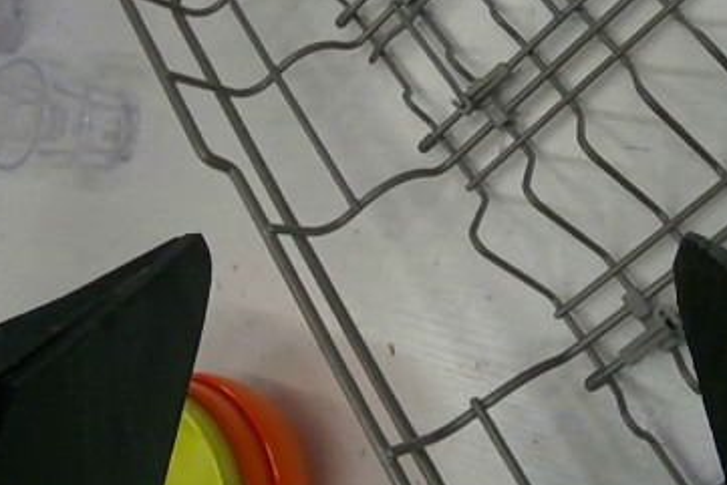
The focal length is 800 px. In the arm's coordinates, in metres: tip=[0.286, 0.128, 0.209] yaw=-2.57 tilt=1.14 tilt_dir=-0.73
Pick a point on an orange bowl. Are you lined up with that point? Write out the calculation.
Orange bowl: pixel (262, 413)
Going straight down, the gripper lands at: (687, 260)
Gap right in the image ≈ -0.179 m
Gap up in the image ≈ -0.067 m
Image right, in the arm's axes = (cos(yaw), sin(yaw)) = (cos(-2.57), sin(-2.57)) = (-0.841, -0.541)
Image up, in the arm's axes = (-sin(yaw), cos(yaw)) = (0.541, -0.841)
Move = gap right * image right + gap up * image up = -0.179 * (-0.841, -0.541) + (-0.067) * (0.541, -0.841) = (0.114, 0.153) m
Target = tip + move = (0.286, 0.128) + (0.114, 0.153) = (0.400, 0.281) m
Distance to move = sqrt(0.114^2 + 0.153^2) = 0.191 m
Lined up (within 0.02 m)? 0.191 >= 0.02, so no
